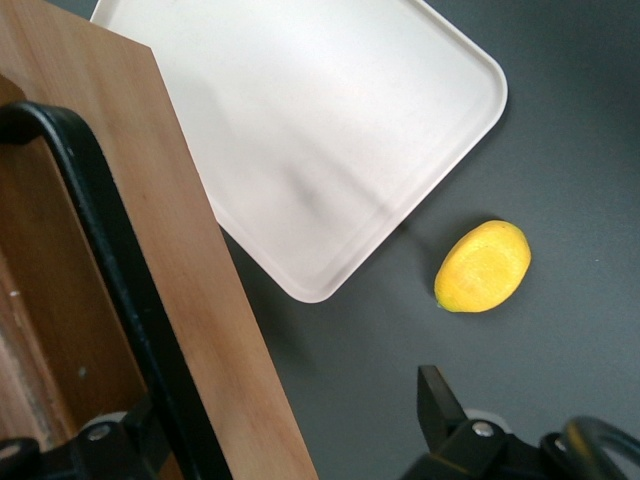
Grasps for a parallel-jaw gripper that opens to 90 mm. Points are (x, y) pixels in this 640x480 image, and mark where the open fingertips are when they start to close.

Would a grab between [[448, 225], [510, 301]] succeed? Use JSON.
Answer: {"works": true}

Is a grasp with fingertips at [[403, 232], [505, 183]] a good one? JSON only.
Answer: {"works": false, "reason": "misses"}

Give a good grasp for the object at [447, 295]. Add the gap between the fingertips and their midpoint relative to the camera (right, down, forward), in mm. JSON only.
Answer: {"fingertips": [[441, 238], [516, 294]], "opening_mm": 75, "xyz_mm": [129, 22, 322]}

